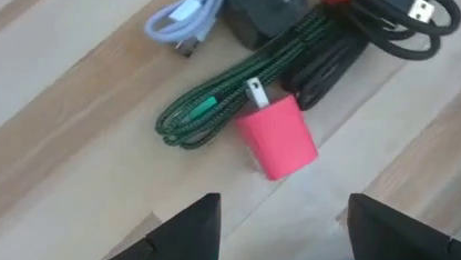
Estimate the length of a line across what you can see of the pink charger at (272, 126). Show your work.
Actual size ≈ 5.5 cm
Edges: (249, 79), (295, 171)
Size in pixels = sqrt((295 - 249)^2 + (171 - 79)^2) = 103 px
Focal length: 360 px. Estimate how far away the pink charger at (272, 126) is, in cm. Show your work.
Distance = focal length * actual size / size in pixels = 360 * 5.5 / 103 = 19.2 cm
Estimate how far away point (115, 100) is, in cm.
20.4
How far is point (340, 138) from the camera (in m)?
0.24
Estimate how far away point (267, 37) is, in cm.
18.4
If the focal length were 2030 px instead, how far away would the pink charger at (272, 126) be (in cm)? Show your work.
Distance = focal length * actual size / size in pixels = 2030 * 5.5 / 103 = 108.4 cm
